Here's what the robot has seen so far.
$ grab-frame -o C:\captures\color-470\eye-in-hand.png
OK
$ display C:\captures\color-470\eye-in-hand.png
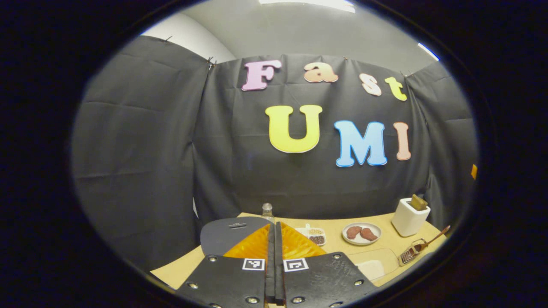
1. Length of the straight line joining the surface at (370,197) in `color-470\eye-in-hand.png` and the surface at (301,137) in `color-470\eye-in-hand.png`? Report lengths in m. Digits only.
0.634
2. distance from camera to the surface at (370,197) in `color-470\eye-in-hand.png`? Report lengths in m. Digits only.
0.669
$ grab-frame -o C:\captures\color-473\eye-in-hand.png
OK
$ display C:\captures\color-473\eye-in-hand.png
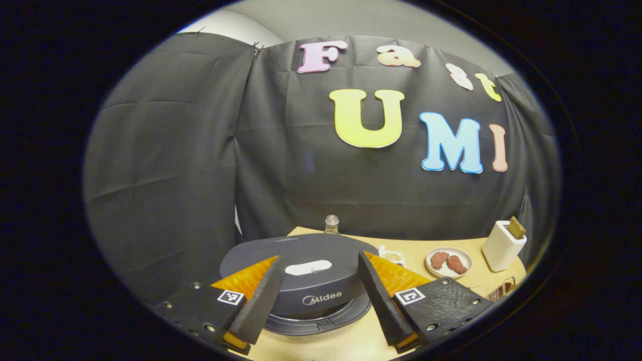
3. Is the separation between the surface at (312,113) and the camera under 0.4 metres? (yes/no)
no
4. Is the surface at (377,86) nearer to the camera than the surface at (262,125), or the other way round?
surface at (377,86)
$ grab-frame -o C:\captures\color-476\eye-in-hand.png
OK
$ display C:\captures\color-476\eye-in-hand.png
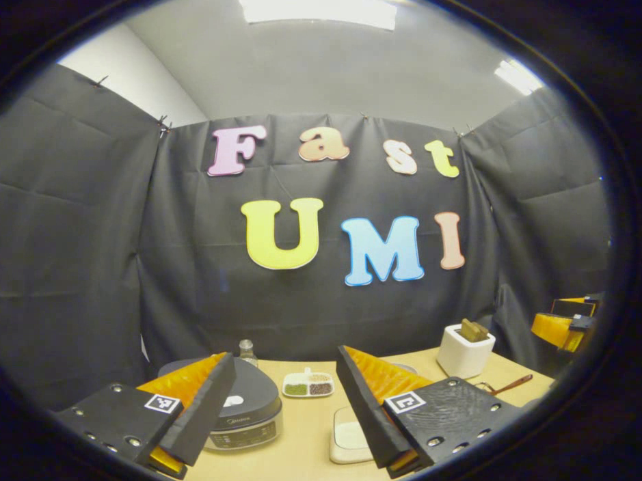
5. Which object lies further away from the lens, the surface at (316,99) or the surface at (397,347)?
surface at (316,99)
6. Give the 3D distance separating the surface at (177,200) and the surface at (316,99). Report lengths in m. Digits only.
2.581
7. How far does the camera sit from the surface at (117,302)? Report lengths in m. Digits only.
0.619
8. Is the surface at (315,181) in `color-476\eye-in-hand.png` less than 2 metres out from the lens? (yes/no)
yes
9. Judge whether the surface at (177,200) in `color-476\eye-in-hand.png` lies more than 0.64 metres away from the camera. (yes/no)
yes
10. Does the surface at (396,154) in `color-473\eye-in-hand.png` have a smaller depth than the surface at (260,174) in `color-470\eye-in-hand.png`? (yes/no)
yes
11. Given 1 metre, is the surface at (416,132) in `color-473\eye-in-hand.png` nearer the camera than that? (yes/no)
yes
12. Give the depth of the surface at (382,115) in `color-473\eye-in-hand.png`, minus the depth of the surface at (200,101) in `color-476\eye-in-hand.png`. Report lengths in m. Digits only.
-1.753
